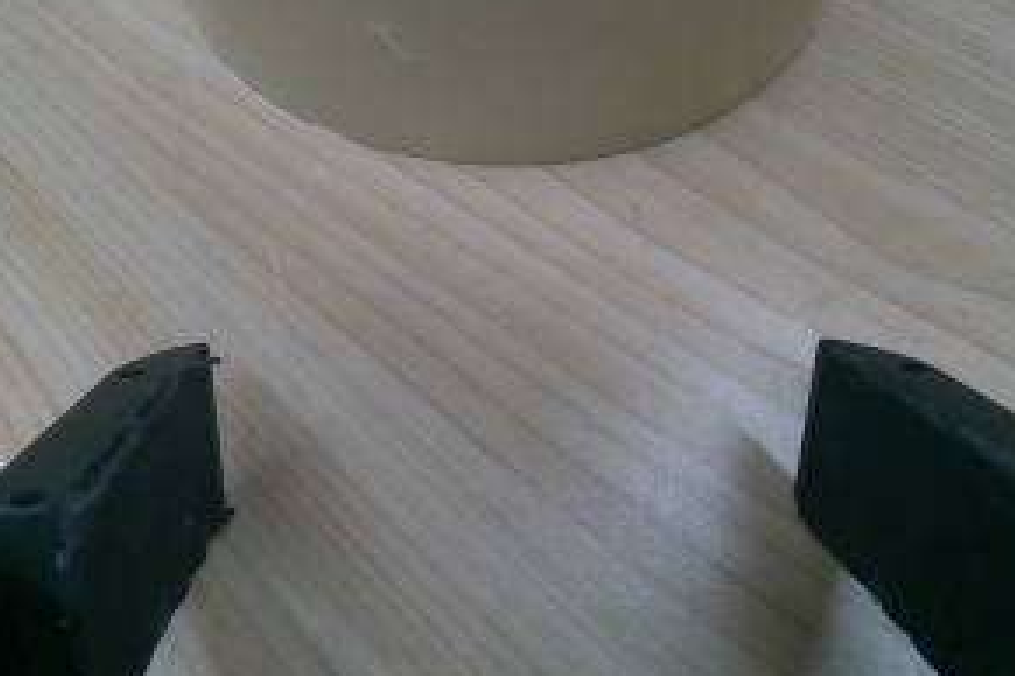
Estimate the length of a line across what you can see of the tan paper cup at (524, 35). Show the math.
Real size: about 10.4 cm
Edge pixels: (208, 35), (803, 35)
Size in pixels = 803 - 208 = 595 px
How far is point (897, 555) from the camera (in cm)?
7.3
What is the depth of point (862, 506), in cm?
7.8
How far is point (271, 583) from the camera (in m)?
0.097
